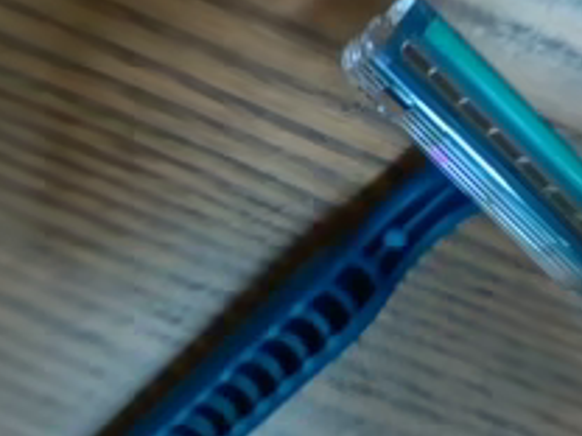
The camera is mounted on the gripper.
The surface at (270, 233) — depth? 12.2 cm
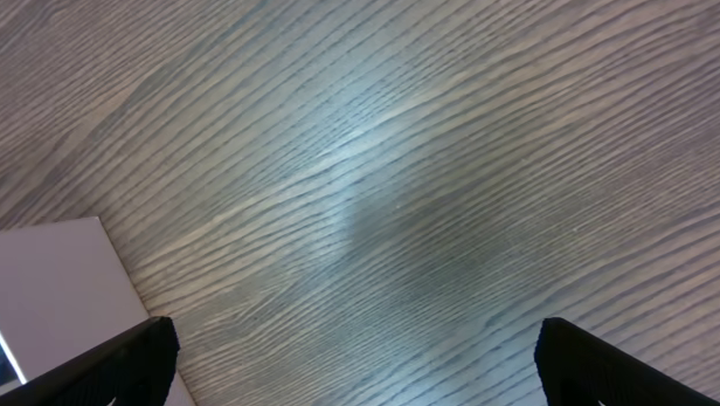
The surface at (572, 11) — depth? 25.7 cm
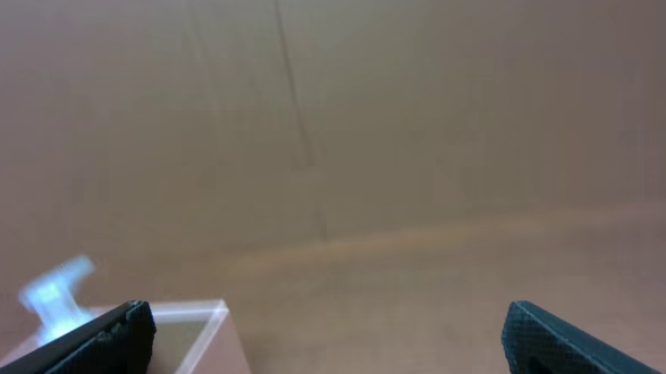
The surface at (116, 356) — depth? 7.9 cm
